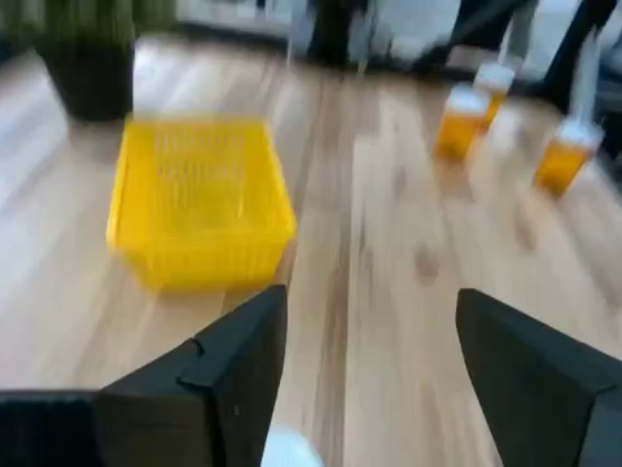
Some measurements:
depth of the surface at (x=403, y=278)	33.3 centimetres.
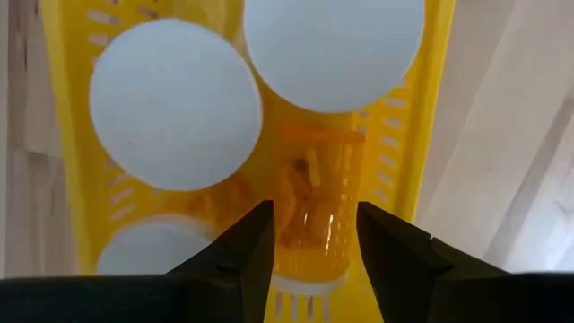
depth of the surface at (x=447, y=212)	16.1 centimetres.
